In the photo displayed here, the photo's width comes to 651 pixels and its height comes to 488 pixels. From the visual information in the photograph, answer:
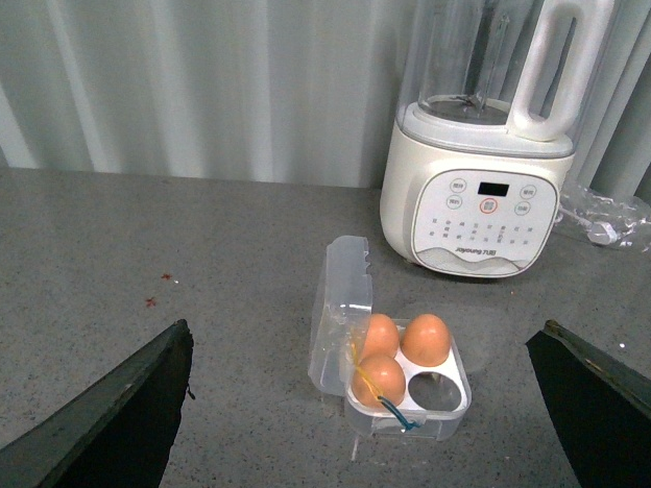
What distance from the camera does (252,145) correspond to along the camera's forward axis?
0.702m

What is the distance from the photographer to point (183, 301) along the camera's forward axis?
1.474 ft

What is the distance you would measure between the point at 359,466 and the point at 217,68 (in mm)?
584

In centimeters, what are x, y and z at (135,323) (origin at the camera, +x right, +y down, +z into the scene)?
(-19.1, 8.0, 41.5)

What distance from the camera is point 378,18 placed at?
0.592m

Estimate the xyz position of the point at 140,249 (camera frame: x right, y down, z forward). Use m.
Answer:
(-0.239, 0.008, 0.534)

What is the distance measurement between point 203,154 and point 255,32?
21.7cm

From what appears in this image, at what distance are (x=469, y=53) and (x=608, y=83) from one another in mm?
261

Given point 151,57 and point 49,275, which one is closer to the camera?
point 49,275

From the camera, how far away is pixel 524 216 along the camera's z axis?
1.452 ft

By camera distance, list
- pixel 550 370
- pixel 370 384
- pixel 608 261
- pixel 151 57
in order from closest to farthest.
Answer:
pixel 550 370
pixel 370 384
pixel 608 261
pixel 151 57

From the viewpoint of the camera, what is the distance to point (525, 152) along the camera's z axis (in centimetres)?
42.5

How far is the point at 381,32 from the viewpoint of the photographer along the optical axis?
60.2 centimetres

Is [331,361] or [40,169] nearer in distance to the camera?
[331,361]

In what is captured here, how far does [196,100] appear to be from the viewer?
0.668 meters

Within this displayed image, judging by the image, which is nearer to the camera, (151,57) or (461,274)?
(461,274)

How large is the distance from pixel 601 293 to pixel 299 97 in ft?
1.648

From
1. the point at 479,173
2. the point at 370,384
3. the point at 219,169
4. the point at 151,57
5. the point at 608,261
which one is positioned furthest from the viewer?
the point at 219,169

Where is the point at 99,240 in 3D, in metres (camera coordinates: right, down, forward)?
(-0.300, -0.005, 0.550)

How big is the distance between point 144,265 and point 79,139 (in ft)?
1.182

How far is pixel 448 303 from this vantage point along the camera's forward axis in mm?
475

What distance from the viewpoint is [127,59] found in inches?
25.20
